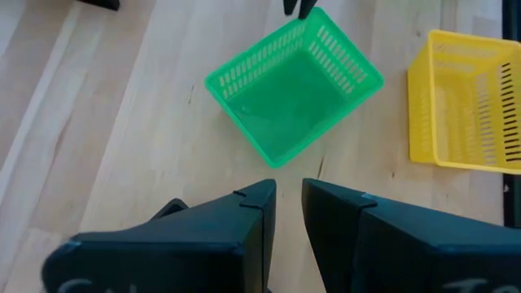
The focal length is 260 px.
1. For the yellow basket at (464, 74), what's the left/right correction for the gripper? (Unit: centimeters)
26.1 cm to the right, more or less.
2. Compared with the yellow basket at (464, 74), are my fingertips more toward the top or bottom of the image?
The fingertips are nearer the bottom of the image than the yellow basket at (464, 74).
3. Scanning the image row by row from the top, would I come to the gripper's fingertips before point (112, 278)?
Yes.
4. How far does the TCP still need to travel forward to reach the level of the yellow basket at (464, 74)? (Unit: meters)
The yellow basket at (464, 74) is 0.270 m ahead.
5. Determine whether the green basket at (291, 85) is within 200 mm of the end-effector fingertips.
no
